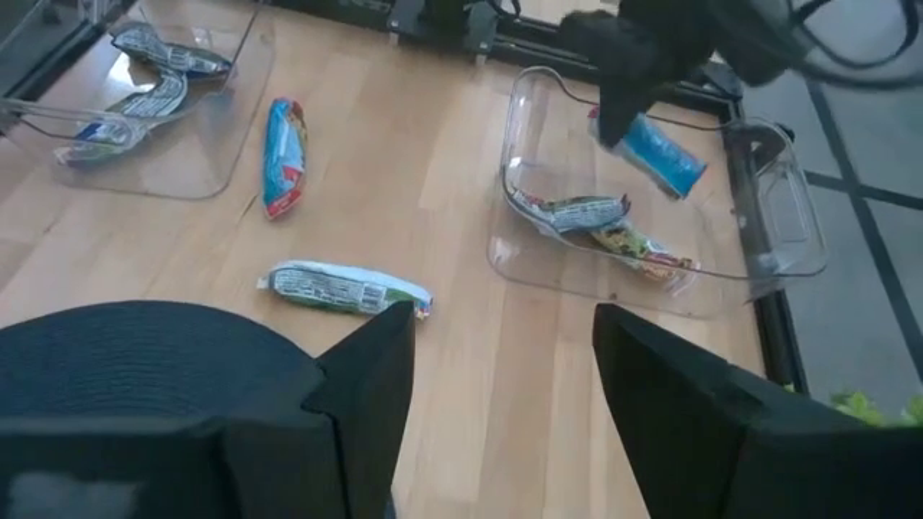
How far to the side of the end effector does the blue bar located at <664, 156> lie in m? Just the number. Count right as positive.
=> +0.153
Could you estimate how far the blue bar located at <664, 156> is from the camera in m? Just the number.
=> 0.375
